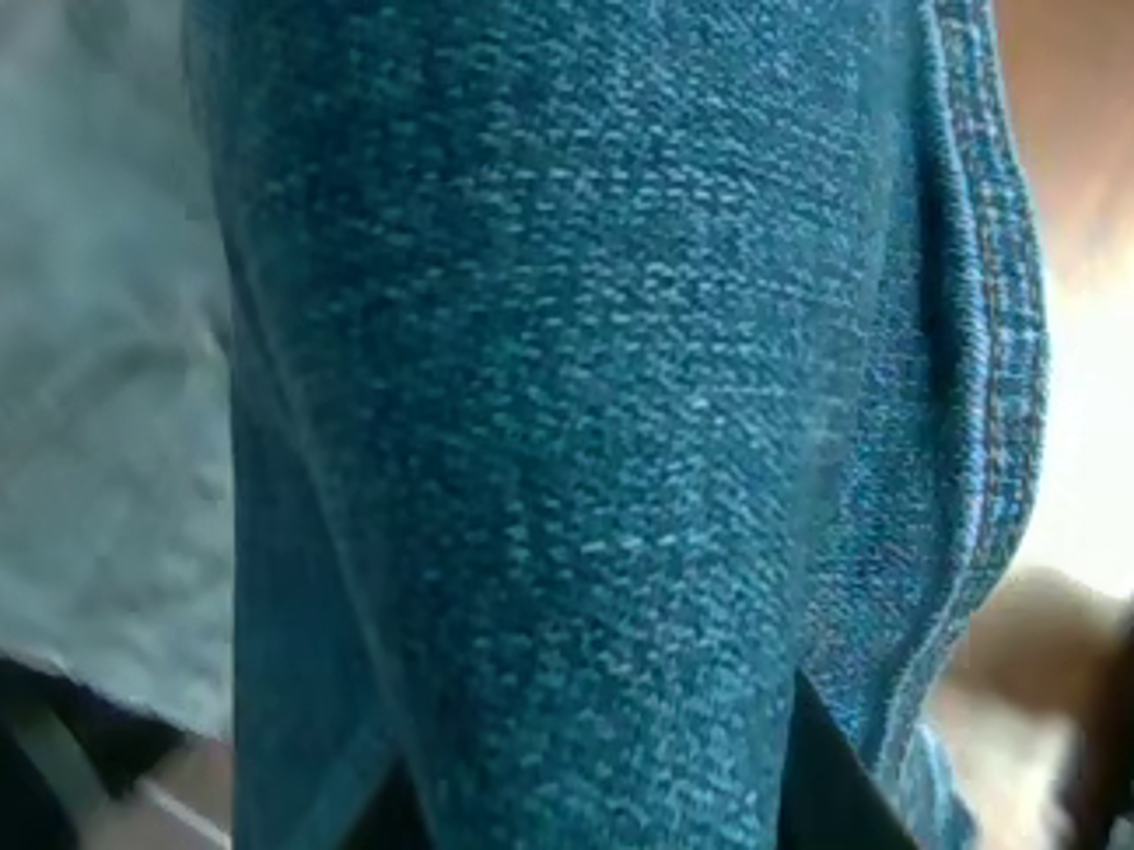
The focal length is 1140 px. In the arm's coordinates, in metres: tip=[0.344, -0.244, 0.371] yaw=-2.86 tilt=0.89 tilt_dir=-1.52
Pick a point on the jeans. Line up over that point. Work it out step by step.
Jeans: pixel (638, 348)
Spot straight below the gripper: (624, 694)
Offset right in the picture ≈ -0.008 m
Offset up in the picture ≈ 0.019 m
Picture right, in the arm's axes = (cos(yaw), sin(yaw)) = (cos(-2.86), sin(-2.86)) = (-0.961, -0.278)
Picture up, in the arm's axes = (-sin(yaw), cos(yaw)) = (0.278, -0.961)
Move = offset right * picture right + offset up * picture up = -0.008 * (-0.961, -0.278) + 0.019 * (0.278, -0.961) = (0.013, -0.016) m
New position = tip + move = (0.344, -0.244) + (0.013, -0.016) = (0.357, -0.260) m
Distance to move = sqrt(0.013^2 + (-0.016)^2) = 0.021 m
Lined up before moving (within 0.02 m)? 0.021 >= 0.02, so no
